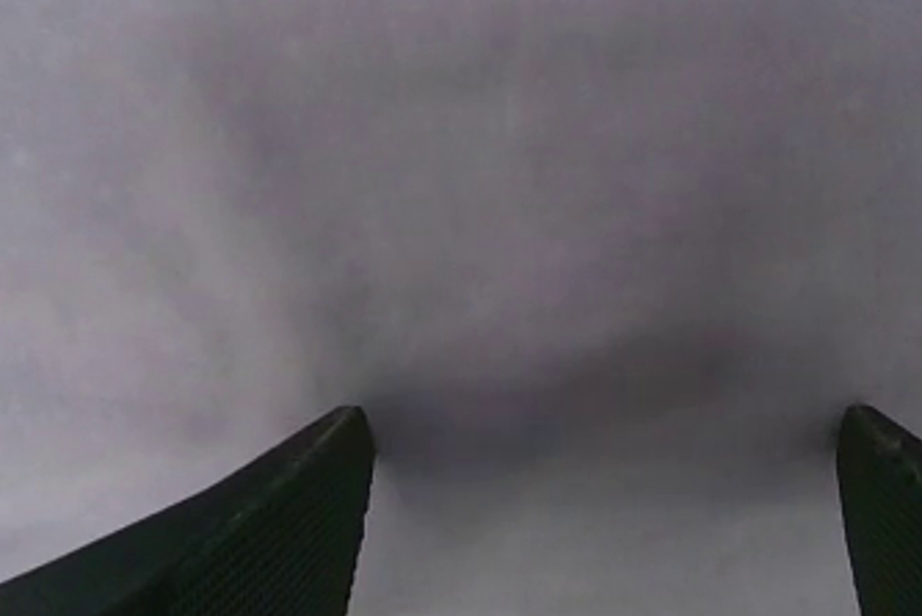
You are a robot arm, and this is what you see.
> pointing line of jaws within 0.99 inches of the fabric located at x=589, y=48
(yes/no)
no
